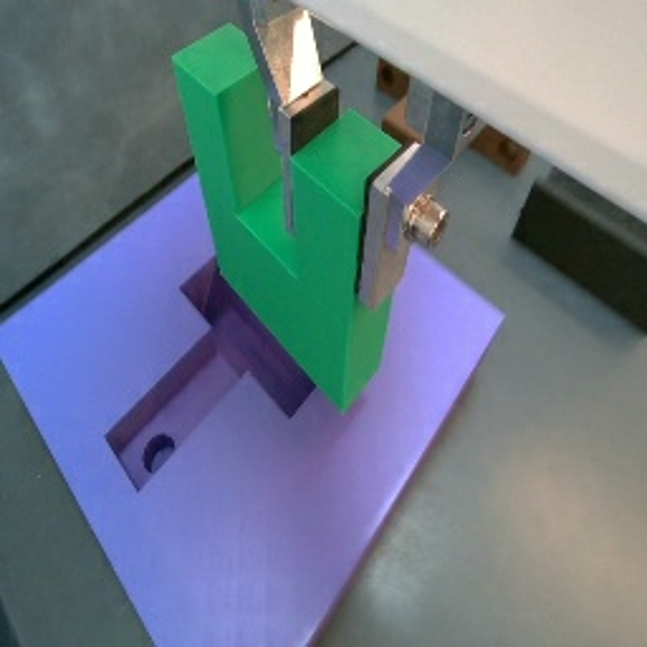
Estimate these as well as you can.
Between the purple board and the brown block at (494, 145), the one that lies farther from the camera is the brown block.
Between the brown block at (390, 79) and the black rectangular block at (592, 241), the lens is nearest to the black rectangular block.
